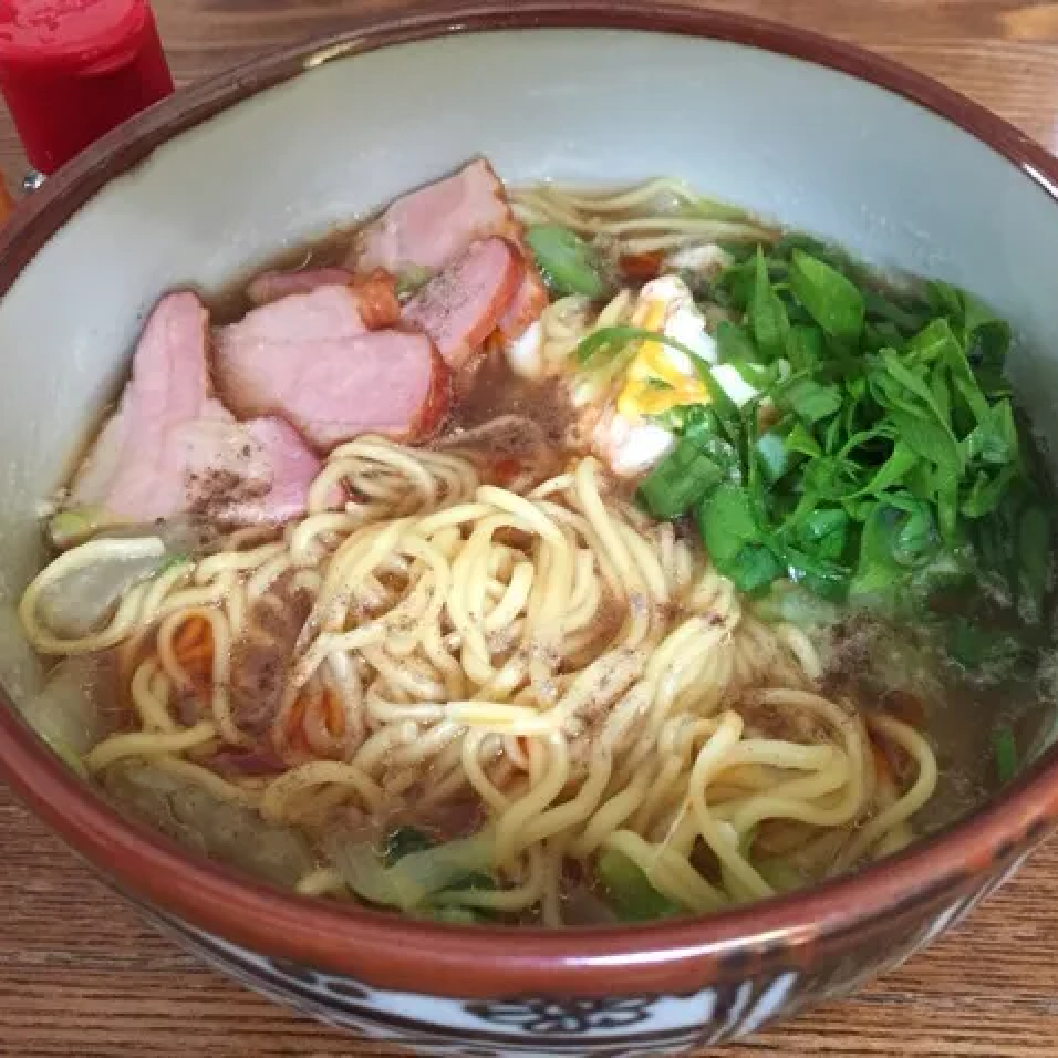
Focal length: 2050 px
<question>From the camera, how far is the bacon slice located at <189, 441> (centimetres)? No need to be exact. Leave out the unit.</question>
<answer>35</answer>
<question>In terms of distance from the camera, does the cabbage piece located at <211, 822> exceed the boiled egg?</question>
<answer>No.</answer>
<question>Checking: how far is the chopped green onion located at <680, 481> from my camera right now (centimetres)? No need to be exact. Leave out the unit.</question>
<answer>34</answer>
